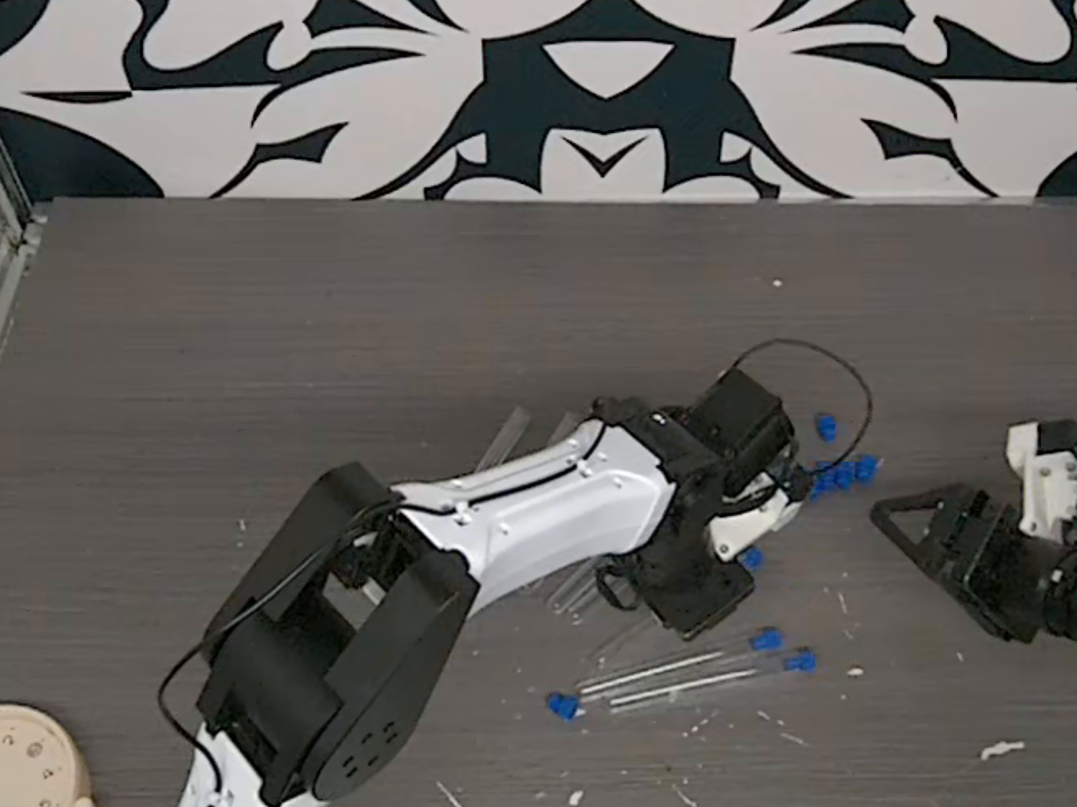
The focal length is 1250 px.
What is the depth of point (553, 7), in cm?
112.5
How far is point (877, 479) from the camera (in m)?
1.045
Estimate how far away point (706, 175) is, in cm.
125.0
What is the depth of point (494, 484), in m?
0.618
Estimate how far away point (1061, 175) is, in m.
1.264
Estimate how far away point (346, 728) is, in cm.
53.8
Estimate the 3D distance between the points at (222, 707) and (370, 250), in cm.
73.1
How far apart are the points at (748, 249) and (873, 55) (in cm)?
22.7
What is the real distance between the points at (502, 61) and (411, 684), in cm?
74.0
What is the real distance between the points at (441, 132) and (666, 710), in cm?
59.6
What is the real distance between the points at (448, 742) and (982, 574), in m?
0.390
